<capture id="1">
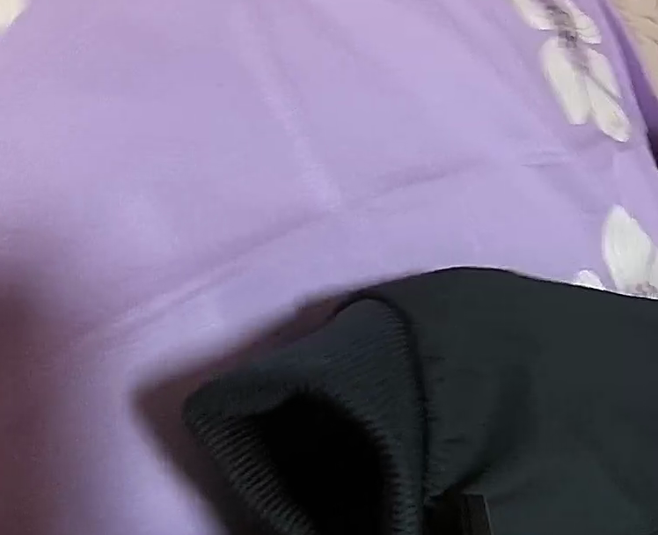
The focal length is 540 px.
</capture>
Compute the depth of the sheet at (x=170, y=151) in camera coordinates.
136 millimeters, roughly.
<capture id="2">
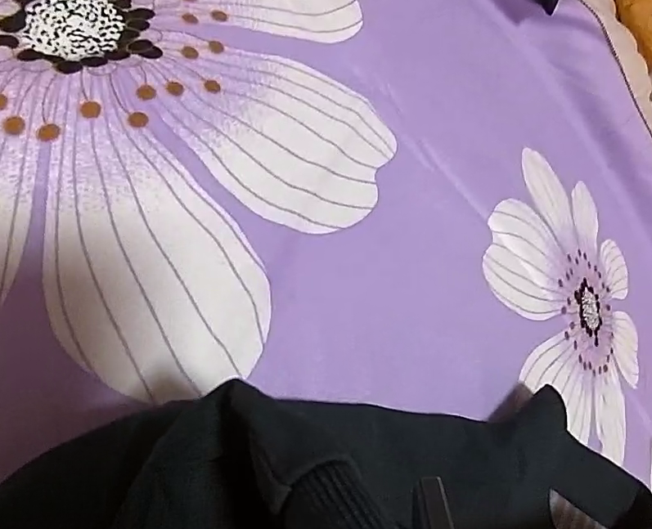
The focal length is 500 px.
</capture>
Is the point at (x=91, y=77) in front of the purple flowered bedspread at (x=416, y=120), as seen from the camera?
Yes
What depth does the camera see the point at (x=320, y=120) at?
That's 180 millimeters.
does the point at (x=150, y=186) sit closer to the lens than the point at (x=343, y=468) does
No
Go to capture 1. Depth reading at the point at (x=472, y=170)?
Estimated at 234 millimeters.
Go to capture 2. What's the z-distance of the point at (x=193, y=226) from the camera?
That's 135 millimeters.
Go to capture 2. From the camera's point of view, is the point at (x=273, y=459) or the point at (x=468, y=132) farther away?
The point at (x=468, y=132) lies farther out.
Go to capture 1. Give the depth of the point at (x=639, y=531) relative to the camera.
Maybe 202 millimeters.
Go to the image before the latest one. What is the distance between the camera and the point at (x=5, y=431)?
Close to 89 millimeters.
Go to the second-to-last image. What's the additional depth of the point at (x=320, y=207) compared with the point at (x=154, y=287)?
47 millimeters farther.
